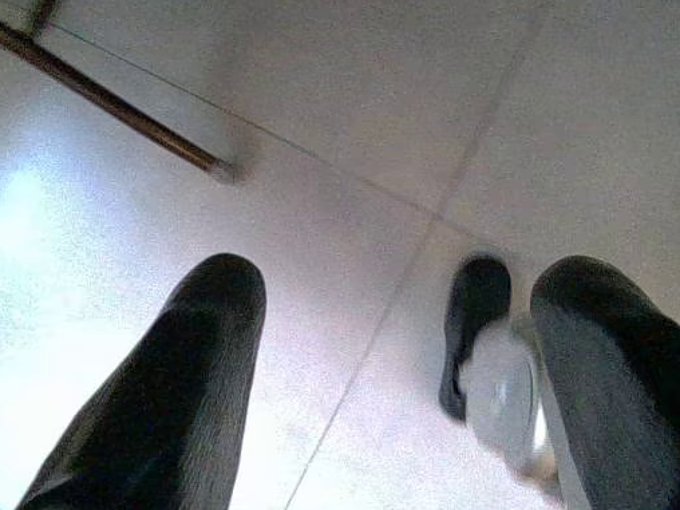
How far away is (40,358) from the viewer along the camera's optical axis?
66.6 cm

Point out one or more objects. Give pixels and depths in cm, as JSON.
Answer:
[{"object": "pale tiled floor", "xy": [336, 106], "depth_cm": 62.6}]

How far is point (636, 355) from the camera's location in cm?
6.8

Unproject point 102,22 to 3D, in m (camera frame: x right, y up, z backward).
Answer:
(-0.273, 0.268, -0.643)

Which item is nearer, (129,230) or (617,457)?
(617,457)

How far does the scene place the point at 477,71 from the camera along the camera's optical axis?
2.013 feet

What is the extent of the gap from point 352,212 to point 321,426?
0.250 meters

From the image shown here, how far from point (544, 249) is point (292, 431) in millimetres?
360

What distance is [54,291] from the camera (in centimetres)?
66.3

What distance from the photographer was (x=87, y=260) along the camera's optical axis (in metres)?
0.658

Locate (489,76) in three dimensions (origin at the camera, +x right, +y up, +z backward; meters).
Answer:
(0.169, 0.201, -0.612)

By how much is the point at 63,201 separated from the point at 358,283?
1.188ft

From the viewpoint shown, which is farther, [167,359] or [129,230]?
[129,230]

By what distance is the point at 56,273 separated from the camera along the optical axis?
663mm

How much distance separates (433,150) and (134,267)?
14.64 inches

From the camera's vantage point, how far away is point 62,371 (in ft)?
2.174

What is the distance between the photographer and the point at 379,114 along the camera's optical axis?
622 mm
